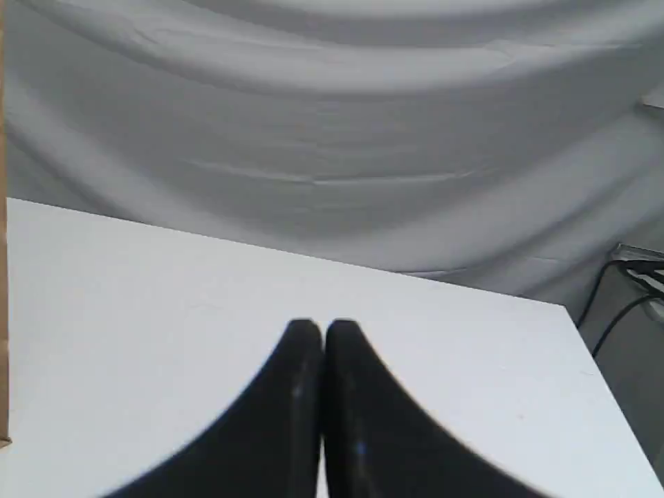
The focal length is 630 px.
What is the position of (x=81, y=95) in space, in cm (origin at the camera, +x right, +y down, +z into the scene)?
(-44.3, -27.2, 109.9)

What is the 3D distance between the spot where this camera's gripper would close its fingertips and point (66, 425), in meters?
0.35

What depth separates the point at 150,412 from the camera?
0.44 metres

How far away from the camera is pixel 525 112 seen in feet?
3.71

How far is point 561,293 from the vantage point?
54.21 inches

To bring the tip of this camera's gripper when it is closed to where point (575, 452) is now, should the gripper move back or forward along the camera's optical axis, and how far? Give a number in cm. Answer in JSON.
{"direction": "forward", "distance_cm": 36.3}

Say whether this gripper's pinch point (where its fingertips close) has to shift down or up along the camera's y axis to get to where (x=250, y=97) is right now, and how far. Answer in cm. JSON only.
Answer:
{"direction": "up", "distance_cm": 28.6}

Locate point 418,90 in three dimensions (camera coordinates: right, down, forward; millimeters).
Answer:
(150, -273, 1077)

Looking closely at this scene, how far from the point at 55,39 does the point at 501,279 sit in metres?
0.96

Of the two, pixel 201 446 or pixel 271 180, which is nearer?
pixel 201 446

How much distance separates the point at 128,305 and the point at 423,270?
83.3 centimetres

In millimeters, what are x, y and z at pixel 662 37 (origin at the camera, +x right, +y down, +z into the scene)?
(583, -373, 1106)

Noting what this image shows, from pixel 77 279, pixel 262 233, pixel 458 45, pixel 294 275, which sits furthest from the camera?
pixel 262 233

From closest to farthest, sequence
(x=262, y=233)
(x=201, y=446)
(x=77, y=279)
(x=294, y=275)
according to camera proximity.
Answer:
1. (x=201, y=446)
2. (x=77, y=279)
3. (x=294, y=275)
4. (x=262, y=233)

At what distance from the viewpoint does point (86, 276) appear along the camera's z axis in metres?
0.58

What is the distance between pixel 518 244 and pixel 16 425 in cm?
106.0

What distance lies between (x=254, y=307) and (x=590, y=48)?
82.6 cm

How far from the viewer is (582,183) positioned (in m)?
1.25

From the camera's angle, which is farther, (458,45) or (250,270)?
(458,45)

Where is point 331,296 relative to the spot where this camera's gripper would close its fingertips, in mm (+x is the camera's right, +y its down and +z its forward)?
(1, 24, 506)

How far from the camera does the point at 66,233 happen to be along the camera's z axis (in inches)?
25.54

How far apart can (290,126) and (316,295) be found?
0.55 m

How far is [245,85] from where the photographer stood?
1066 millimetres

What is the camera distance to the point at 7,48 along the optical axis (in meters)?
1.07

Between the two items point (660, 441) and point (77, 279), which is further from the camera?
point (660, 441)

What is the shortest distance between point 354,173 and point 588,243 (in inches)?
20.99

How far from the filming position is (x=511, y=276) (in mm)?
1330
